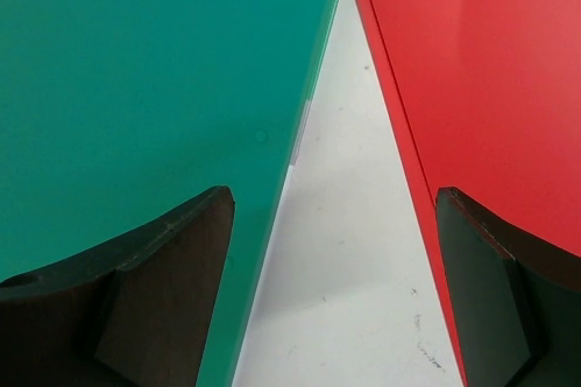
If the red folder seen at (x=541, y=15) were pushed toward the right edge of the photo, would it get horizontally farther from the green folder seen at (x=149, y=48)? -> yes
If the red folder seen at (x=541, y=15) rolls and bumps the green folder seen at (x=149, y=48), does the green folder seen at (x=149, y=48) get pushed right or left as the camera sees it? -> left
